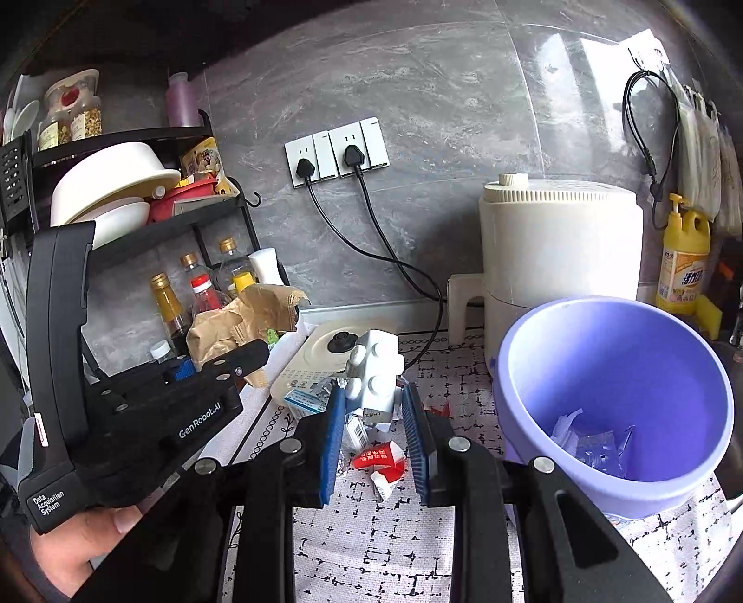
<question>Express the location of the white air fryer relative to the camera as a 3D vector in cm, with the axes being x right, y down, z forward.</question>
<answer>(17.1, -7.3, 21.7)</answer>
